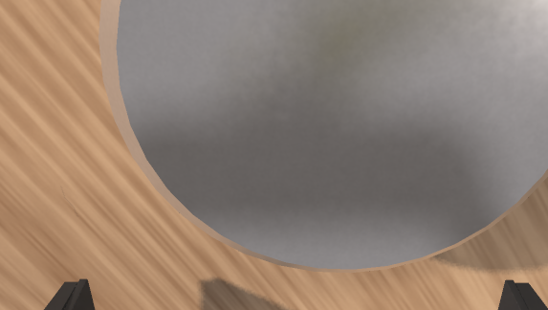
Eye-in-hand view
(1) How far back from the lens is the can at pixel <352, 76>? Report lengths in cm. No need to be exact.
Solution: 9 cm
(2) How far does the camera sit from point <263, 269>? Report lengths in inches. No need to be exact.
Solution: 6 in
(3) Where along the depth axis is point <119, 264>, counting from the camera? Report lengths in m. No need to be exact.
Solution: 0.15 m
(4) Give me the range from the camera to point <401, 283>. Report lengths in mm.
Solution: 148 mm
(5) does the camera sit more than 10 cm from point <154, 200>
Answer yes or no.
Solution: yes
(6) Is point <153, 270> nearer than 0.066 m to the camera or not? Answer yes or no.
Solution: no
